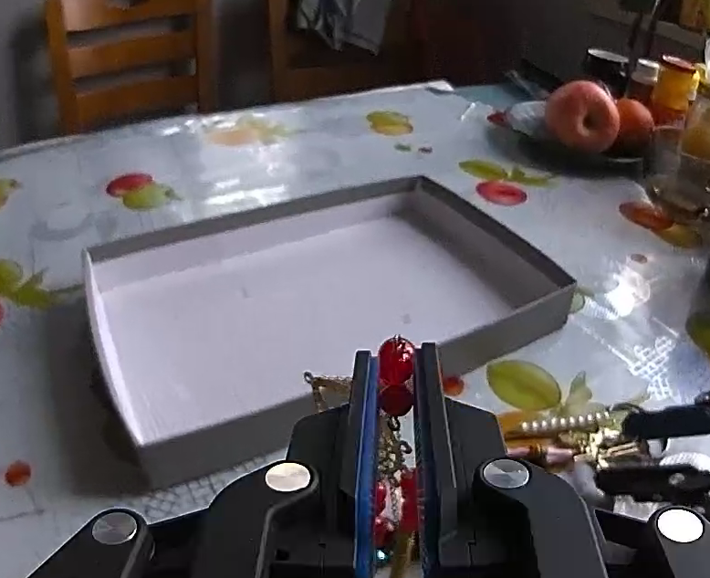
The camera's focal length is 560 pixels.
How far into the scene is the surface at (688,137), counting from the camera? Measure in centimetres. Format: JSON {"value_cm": 57.7}
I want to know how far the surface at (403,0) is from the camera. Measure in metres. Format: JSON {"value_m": 1.302}
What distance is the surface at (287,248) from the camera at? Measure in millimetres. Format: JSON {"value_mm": 451}
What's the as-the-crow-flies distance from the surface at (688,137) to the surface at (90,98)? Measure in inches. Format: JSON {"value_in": 48.1}
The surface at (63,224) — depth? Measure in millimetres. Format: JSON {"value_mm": 471}
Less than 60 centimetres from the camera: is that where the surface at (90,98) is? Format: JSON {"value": false}
